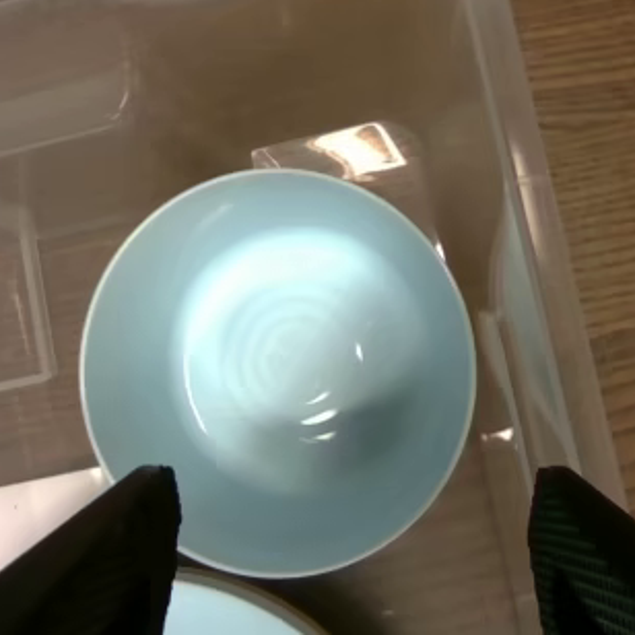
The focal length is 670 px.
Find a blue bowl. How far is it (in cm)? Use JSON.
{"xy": [281, 357], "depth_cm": 23.2}
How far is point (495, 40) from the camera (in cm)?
13.8
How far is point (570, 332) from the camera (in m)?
0.135
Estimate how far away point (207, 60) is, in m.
0.187
